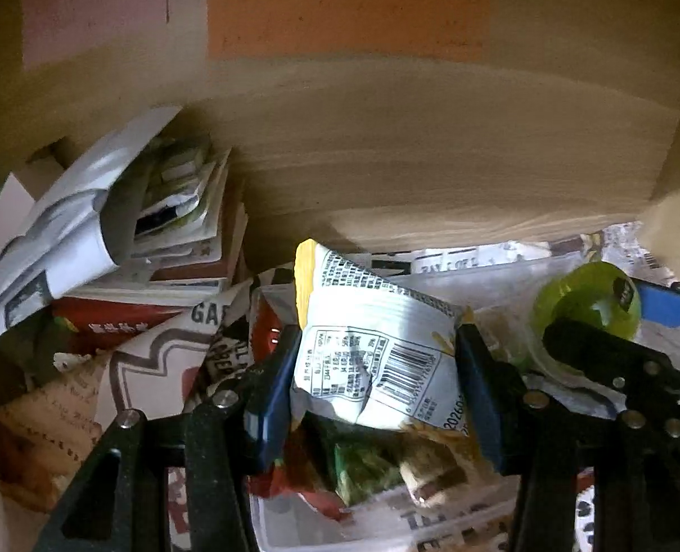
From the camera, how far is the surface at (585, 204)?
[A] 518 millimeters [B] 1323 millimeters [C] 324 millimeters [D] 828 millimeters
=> C
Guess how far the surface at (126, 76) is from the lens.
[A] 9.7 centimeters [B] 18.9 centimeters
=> B
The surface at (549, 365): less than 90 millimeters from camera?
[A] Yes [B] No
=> B
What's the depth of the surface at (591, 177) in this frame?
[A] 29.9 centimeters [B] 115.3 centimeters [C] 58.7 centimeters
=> A
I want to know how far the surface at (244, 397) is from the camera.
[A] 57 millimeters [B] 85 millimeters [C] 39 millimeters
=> B
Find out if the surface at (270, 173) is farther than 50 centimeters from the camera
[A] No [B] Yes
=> A
